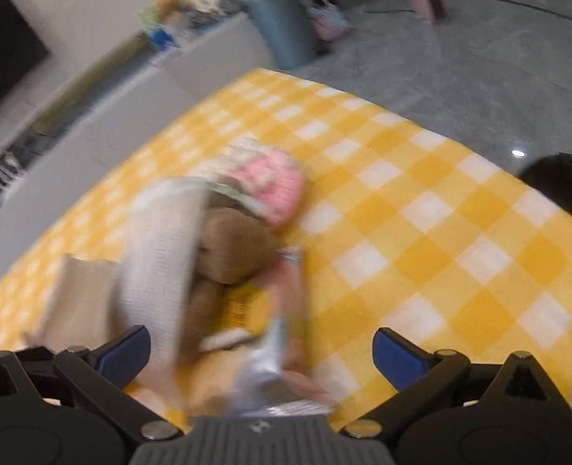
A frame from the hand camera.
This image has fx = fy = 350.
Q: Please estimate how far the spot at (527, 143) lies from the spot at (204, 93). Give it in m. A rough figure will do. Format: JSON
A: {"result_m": 1.4}
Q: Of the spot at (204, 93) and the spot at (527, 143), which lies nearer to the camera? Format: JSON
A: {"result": "spot at (527, 143)"}
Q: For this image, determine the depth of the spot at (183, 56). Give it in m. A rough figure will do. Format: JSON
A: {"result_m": 1.4}
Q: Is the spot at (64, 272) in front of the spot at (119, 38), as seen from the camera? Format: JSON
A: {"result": true}
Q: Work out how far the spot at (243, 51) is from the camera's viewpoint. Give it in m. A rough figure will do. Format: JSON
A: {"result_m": 1.5}
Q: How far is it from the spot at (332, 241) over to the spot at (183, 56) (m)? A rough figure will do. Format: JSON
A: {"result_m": 1.5}
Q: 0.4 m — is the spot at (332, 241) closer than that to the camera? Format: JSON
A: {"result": true}
